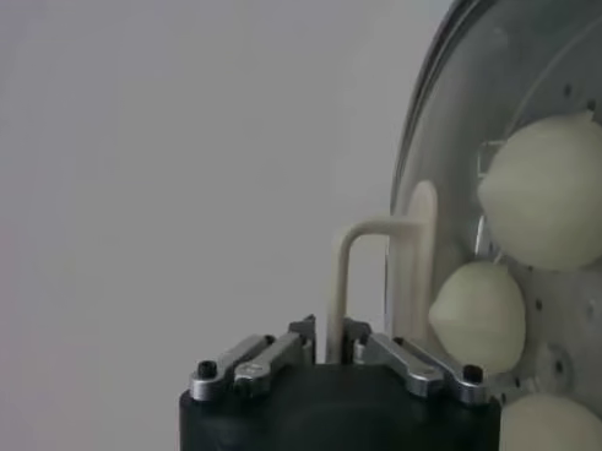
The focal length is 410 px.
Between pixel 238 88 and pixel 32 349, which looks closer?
pixel 238 88

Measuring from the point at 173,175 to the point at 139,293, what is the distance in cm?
15.7

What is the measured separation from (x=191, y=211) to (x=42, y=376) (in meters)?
0.302

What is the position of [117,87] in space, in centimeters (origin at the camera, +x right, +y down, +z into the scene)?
(-22.5, -16.9, 50.1)

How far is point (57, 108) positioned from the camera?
1.673ft

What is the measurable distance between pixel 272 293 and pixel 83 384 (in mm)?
281

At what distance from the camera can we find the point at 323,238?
0.506m

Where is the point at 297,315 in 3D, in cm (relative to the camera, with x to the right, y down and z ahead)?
(-0.4, 11.4, 51.2)

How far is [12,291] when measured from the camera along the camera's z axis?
536 millimetres

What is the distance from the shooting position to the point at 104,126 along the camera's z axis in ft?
1.663

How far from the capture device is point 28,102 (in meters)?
0.513

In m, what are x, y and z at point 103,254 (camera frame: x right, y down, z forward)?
(-0.252, 0.037, 0.521)

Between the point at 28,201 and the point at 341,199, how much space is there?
0.403 metres

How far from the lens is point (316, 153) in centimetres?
49.7

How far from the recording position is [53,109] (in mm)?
510

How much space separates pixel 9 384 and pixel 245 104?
1.586 feet

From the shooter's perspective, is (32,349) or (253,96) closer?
(253,96)

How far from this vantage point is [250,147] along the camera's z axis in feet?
1.639

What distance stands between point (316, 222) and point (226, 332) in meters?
0.182

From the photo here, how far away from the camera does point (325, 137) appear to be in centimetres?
49.5

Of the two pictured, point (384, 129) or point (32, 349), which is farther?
point (32, 349)
